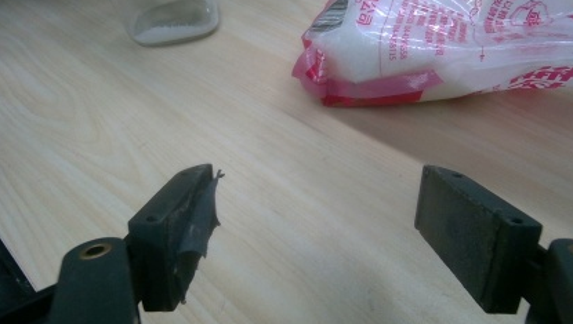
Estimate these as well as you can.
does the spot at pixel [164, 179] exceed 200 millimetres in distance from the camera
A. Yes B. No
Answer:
B. No
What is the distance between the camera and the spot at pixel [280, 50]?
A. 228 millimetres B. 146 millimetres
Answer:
A. 228 millimetres
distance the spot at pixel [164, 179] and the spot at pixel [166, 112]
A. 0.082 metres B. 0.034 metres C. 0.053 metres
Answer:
C. 0.053 metres
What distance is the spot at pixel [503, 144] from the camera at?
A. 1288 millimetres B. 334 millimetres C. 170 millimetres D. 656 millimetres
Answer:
C. 170 millimetres
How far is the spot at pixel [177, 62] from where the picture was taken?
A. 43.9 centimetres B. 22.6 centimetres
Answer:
B. 22.6 centimetres
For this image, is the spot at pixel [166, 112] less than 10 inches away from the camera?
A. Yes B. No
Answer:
A. Yes
